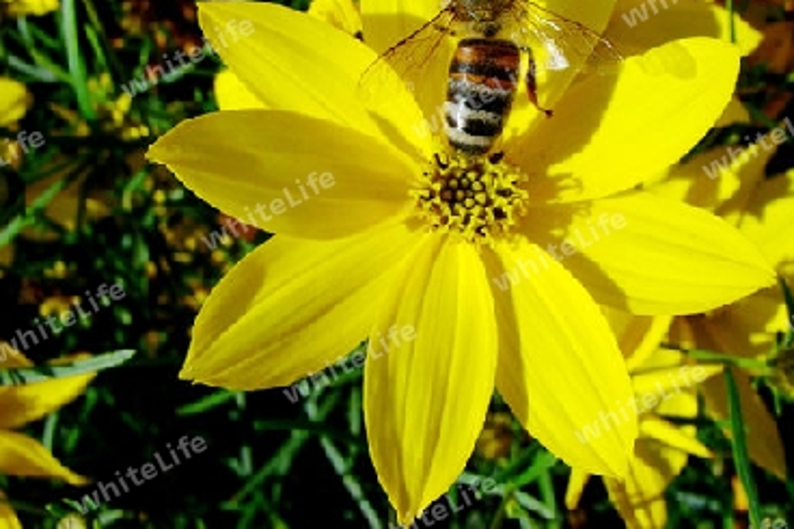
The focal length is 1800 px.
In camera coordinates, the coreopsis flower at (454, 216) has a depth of 124 millimetres.
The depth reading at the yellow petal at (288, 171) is 115 millimetres.
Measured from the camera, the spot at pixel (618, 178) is 123 millimetres away.
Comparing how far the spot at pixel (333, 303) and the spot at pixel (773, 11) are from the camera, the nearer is the spot at pixel (333, 303).
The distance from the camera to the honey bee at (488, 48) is 120 millimetres.
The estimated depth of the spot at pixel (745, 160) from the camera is 136 millimetres.
